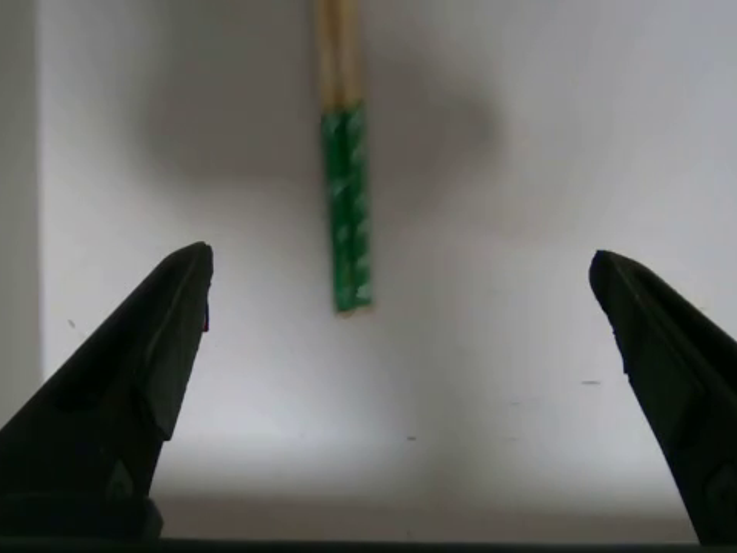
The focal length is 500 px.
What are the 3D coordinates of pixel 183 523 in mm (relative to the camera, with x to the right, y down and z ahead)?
(-77, 103, 208)

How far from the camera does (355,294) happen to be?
186mm

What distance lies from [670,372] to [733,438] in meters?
0.017

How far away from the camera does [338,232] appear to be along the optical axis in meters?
0.178

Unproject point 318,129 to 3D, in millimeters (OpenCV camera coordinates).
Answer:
(-17, -49, 169)

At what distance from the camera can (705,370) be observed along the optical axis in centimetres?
8.5

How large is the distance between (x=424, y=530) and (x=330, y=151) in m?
0.163

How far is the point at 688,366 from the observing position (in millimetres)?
88

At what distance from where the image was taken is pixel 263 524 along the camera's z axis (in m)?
0.209

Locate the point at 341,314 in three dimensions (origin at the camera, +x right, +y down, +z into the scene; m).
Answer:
(-0.010, 0.014, 0.188)

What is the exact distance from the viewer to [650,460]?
0.214 metres

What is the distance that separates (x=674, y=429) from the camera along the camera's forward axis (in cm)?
9.1

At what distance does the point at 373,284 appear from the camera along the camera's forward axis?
186 millimetres

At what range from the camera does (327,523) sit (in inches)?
8.28
